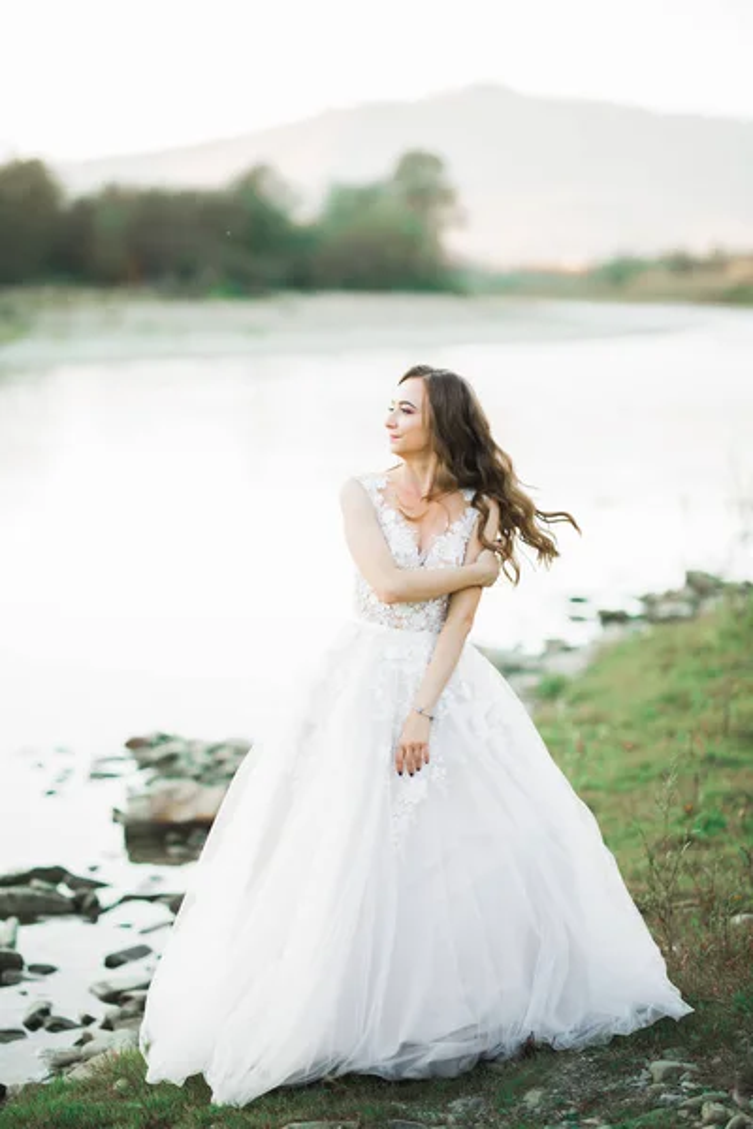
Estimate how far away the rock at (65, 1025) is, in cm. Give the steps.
Opposite edges: (45, 1025), (80, 1025)
Real size: about 14.2 cm
Size in the image = 80 - 45 = 35 px
Focal length: about 1470 px
Depth = focal length * real size / size in the image = 1470 * 14.2 / 35 = 596.4 cm
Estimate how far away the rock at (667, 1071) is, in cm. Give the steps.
Opposite edges: (649, 1075), (682, 1065)
Real size: about 9.6 cm
Size in the image = sqrt((682 - 649)^2 + (1075 - 1065)^2) = 34 px
Depth = focal length * real size / size in the image = 1470 * 9.6 / 34 = 415.1 cm
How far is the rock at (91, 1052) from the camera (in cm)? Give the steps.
Opposite edges: (45, 1062), (137, 1033)
Real size: about 35.7 cm
Size in the image = sqrt((137 - 45)^2 + (1062 - 1033)^2) = 96 px
Depth = focal length * real size / size in the image = 1470 * 35.7 / 96 = 546.7 cm
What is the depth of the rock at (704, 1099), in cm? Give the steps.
Opposite edges: (679, 1109), (728, 1094)
Real size: about 13.3 cm
Size in the image = sqrt((728 - 679)^2 + (1109 - 1094)^2) = 51 px
Depth = focal length * real size / size in the image = 1470 * 13.3 / 51 = 383.4 cm
